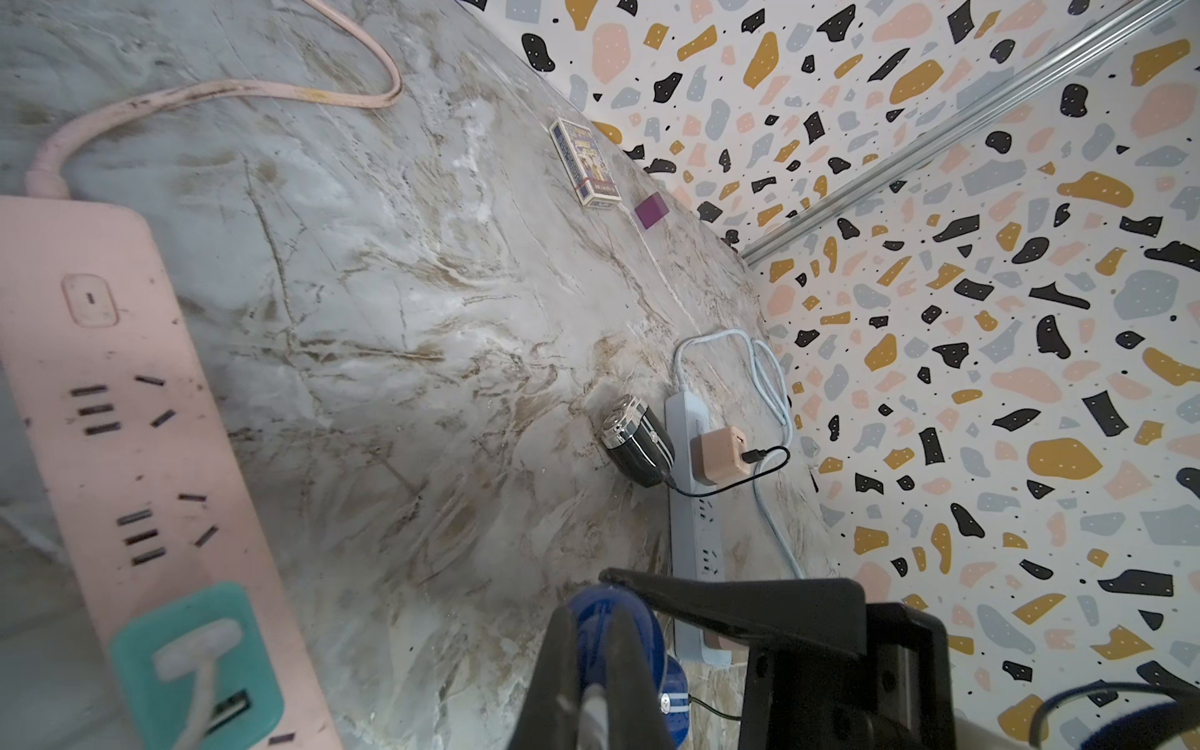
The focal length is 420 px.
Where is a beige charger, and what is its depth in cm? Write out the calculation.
Location: (714, 455)
Opposite edges: (700, 460), (747, 450)
Apparent size = √((747 - 700)² + (460 - 450)²) = 48 px
True size ≈ 4.2 cm
Depth = focal length · true size / apparent size = 420 · 4.2 / 48 = 36.8 cm
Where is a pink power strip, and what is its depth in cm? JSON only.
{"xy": [130, 455], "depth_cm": 13.7}
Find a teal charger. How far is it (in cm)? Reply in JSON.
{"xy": [140, 693], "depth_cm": 11.9}
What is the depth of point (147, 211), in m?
0.18
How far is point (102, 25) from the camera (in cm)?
19.4
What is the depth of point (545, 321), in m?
0.35
